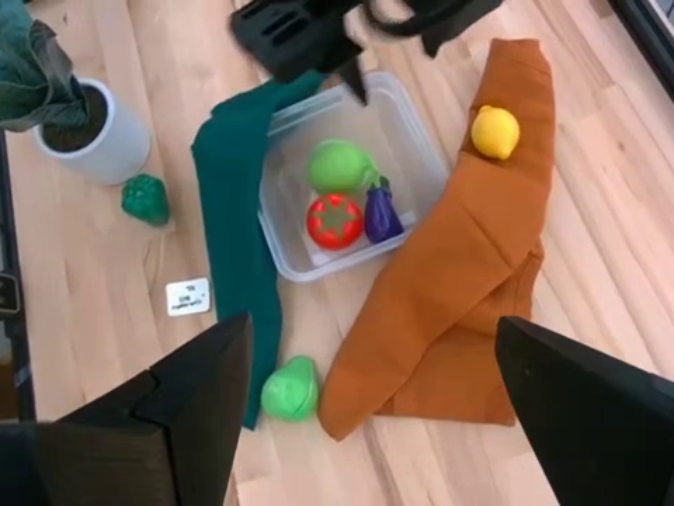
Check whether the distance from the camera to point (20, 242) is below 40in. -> yes
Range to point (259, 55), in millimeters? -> 234
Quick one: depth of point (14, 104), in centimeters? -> 38.4
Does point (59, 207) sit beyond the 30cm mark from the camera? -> yes
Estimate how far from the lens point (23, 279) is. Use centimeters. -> 51.5
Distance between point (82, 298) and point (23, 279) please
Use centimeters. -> 8.4
